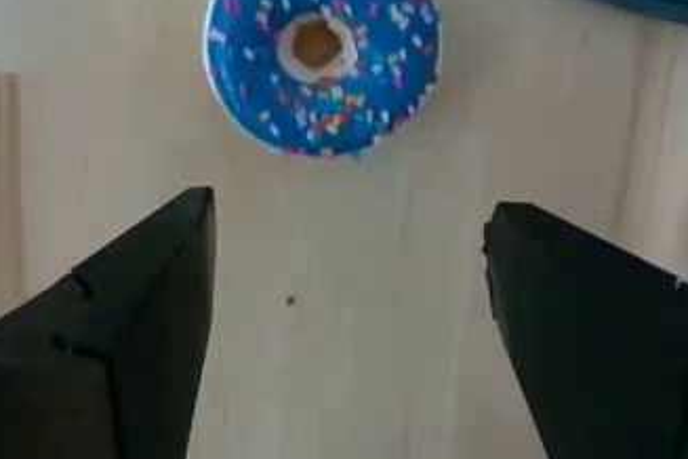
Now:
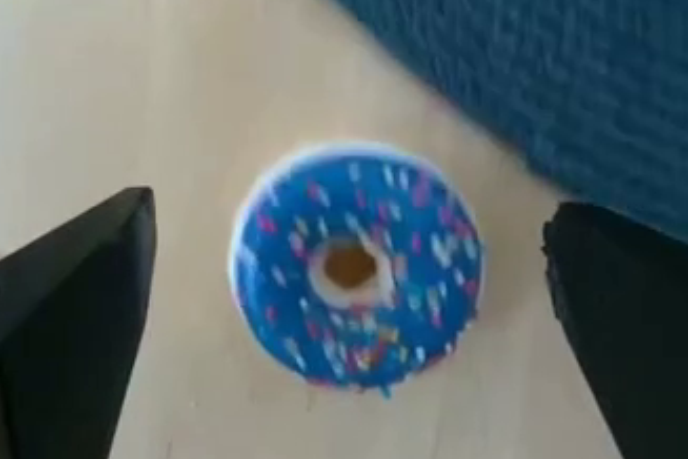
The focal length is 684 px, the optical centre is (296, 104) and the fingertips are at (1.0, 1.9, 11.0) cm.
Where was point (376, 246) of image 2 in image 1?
[338, 19]
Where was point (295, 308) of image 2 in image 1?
[267, 83]
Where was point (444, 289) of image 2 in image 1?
[404, 53]
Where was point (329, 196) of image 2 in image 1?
out of view
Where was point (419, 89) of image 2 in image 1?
out of view
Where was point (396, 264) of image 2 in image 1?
[358, 33]
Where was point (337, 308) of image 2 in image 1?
[306, 80]
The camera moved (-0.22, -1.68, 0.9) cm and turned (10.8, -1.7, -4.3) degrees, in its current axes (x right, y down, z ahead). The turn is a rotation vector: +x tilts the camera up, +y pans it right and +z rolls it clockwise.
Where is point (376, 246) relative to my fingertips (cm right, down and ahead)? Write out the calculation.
Match in image 1: (338, 19)
Lens distortion: small
With the camera's turn undone = (338, 19) rotated by (-10.8, 1.7, 4.3) degrees = (360, 152)
Disparity in y = 152 - 246 = -94 px
Pixels from centre = 152 - 104 = 48 px
Depth = (focal length × move down - pixels from centre × move ahead) / disparity = (684 × (-1.68) - 48 × 0.9) / (-94) = (-1149.12 - 43.2) / (-94) = -1192.32 / (-94) = 12.7 cm
Right of the camera = (x - centre x) × depth / focal length = (376 - 296) × 12.7 / 684 = 1.5 cm
Down from the camera = (y - centre y) × depth / focal length = (246 - 104) × 12.7 / 684 = 2.6 cm
From the fingertips = (right, down, depth) - fingertips = (1.5, 2.6, 12.7) - (1.0, 1.9, 11.0) = (0.5, 0.7, 1.7) cm
Between the fingers? maybe
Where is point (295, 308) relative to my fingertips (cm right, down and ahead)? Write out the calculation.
Match in image 1: (267, 83)
Lens distortion: small
With the camera's turn undone = (267, 83) rotated by (-10.8, 1.7, 4.3) degrees = (284, 211)
Disparity in y = 211 - 308 = -97 px
Pixels from centre = 211 - 104 = 107 px
Depth = (focal length × move down - pixels from centre × move ahead) / disparity = (684 × (-1.68) - 107 × 0.9) / (-97) = (-1149.12 - 96.3) / (-97) = -1245.42 / (-97) = 12.8 cm
Right of the camera = (x - centre x) × depth / focal length = (295 - 296) × 12.8 / 684 = 0.0 cm
Down from the camera = (y - centre y) × depth / focal length = (308 - 104) × 12.8 / 684 = 3.8 cm
From the fingertips = (right, down, depth) - fingertips = (0.0, 3.8, 12.8) - (1.0, 1.9, 11.0) = (-1.0, 1.9, 1.8) cm
Between the fingers? no
